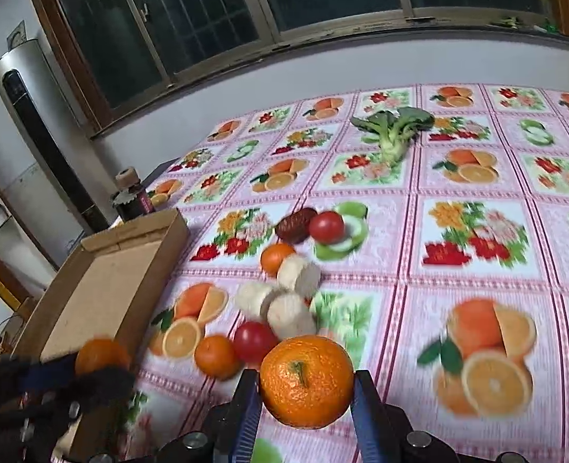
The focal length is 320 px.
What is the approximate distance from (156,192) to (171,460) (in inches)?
22.50

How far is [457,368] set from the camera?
16.4 cm

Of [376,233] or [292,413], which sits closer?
[292,413]

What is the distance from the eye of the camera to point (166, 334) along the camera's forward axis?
274 millimetres

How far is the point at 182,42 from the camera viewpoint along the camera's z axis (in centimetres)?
156.5

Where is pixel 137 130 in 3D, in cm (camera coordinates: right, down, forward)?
(-90.6, -66.6, 181.7)

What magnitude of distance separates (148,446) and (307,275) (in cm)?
18.1

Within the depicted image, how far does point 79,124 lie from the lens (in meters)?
1.717

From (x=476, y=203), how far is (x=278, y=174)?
265 mm

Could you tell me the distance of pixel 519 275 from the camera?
0.645ft

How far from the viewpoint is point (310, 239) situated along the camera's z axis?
309 mm

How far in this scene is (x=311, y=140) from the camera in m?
0.518

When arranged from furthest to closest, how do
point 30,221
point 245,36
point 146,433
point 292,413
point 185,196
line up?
point 30,221
point 245,36
point 185,196
point 146,433
point 292,413

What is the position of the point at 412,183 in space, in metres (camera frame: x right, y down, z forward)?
(0.136, -0.055, 0.330)

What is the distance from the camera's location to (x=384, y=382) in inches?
6.90

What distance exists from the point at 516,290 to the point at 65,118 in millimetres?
2256

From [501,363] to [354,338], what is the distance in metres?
0.102

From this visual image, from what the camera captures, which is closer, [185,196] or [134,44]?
[185,196]

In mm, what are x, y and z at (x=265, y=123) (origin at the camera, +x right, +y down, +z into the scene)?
(-43, -231, 666)

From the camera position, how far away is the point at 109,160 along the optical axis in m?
2.064

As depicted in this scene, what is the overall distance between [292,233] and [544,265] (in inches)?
8.84

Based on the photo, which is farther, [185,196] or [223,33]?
[223,33]

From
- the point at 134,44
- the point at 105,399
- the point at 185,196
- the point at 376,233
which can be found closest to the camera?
the point at 105,399
